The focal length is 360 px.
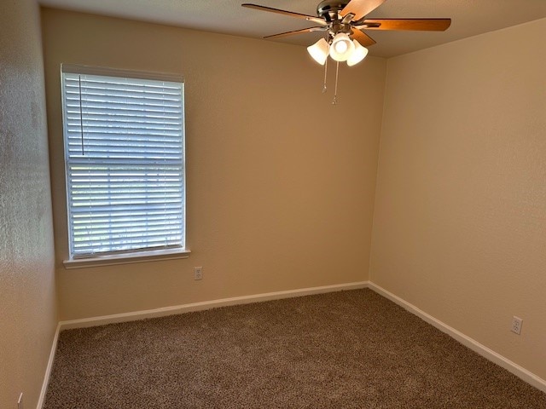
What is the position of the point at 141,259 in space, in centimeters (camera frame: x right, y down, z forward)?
(-110, 46, 299)

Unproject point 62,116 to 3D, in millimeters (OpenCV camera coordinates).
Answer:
(-1522, -639, 2596)

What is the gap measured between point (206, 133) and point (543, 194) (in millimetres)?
2471

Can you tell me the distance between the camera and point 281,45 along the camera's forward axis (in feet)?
10.3

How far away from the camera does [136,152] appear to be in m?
2.84

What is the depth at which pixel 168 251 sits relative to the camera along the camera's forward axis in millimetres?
3086

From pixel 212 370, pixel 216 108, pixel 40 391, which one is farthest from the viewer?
pixel 216 108

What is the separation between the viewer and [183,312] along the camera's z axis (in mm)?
3223

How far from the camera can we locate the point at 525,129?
240 centimetres

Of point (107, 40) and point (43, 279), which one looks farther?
point (107, 40)

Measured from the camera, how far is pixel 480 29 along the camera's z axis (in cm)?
255

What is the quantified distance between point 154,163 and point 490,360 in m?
2.98

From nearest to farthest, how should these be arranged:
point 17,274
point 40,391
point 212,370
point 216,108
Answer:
point 17,274
point 40,391
point 212,370
point 216,108

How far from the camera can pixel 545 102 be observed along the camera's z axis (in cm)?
229

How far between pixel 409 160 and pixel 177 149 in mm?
2094

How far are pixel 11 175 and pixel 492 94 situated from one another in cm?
298

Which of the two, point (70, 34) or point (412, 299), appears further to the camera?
point (412, 299)

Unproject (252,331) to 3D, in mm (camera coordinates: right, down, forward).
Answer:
(-164, 1043, 2934)

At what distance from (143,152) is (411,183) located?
7.80ft

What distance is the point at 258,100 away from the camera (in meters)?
3.15

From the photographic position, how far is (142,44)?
8.97 ft

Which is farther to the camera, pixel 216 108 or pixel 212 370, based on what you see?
pixel 216 108

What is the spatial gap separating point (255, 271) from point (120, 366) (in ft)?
4.65
